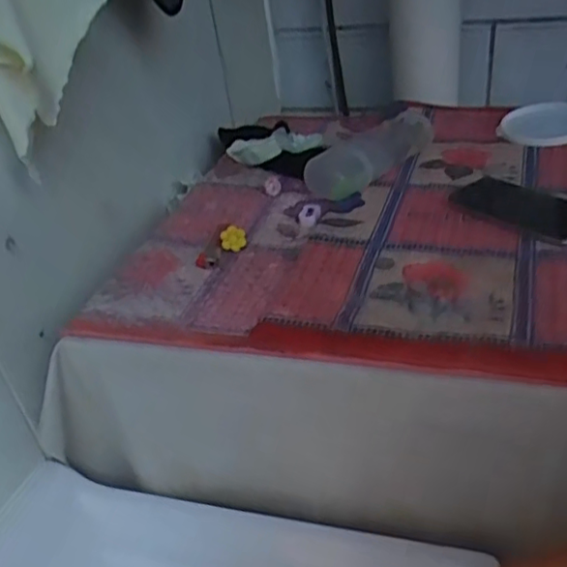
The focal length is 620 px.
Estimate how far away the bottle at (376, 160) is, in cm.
77.8
